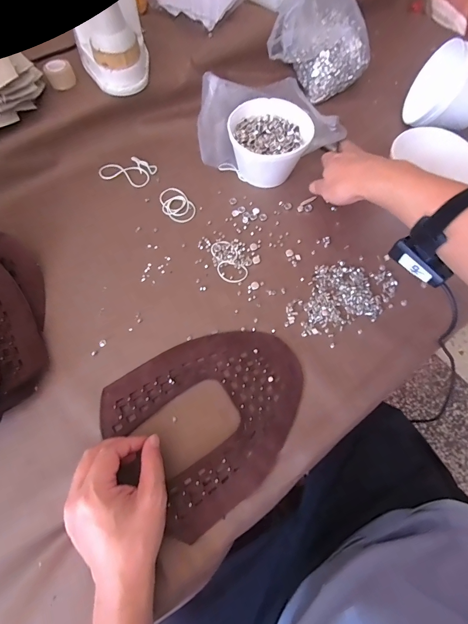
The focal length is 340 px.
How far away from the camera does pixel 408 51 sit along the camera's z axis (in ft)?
2.39

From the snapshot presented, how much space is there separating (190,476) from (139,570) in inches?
3.61

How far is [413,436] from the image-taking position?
56.3 centimetres

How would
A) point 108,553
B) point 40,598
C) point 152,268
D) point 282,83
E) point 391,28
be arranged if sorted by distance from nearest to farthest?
point 108,553
point 40,598
point 152,268
point 282,83
point 391,28

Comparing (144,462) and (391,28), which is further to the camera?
(391,28)

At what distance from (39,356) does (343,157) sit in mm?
469

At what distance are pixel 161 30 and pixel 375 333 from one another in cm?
62.8

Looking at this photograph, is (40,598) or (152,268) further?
(152,268)

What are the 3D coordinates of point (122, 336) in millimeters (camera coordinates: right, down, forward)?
(-147, 32, 442)

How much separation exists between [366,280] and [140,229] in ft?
1.13

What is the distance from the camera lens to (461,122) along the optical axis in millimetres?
560

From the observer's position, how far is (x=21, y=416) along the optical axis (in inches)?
15.64

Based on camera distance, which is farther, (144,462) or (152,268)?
(152,268)

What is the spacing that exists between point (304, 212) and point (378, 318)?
19.9cm

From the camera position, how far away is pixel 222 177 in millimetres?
557

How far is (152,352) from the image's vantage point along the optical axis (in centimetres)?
43.5

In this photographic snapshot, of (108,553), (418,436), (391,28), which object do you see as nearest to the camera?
(108,553)

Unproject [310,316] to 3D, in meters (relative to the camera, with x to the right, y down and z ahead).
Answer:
(0.104, 0.006, 0.458)

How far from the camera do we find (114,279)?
475mm

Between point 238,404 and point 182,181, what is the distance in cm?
36.6

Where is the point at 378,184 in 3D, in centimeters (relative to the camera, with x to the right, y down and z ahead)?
(16.2, -14.2, 37.4)

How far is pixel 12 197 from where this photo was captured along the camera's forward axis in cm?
51.3

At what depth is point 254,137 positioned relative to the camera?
516mm
